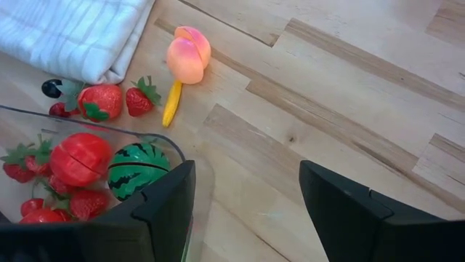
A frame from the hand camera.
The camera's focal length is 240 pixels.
the peach at x=189, y=54 left/right from fingers:
2.2 in to the left.
the peach at x=189, y=54 offset from the gripper tips along pointing direction:
6.4 in.
